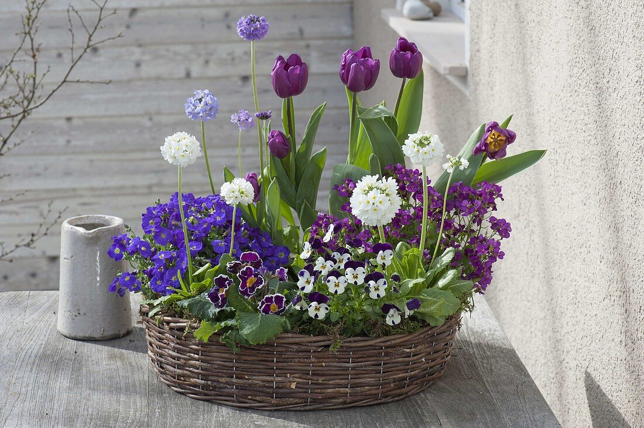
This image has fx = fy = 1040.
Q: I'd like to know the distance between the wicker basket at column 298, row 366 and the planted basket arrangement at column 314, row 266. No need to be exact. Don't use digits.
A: twelve centimetres
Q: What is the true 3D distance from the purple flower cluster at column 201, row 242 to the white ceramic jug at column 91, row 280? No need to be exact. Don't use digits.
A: nineteen centimetres
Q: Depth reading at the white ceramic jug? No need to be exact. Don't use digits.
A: one hundred forty-two centimetres
